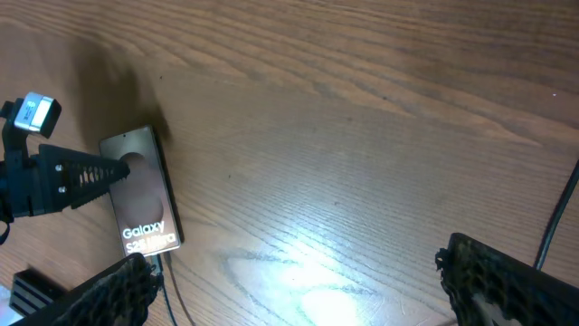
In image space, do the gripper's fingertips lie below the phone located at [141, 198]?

Yes

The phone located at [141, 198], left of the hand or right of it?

Left

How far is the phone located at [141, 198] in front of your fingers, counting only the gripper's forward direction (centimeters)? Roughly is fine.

25 cm

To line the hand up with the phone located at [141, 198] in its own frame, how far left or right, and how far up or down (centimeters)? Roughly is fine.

Left by 19 cm and down by 13 cm

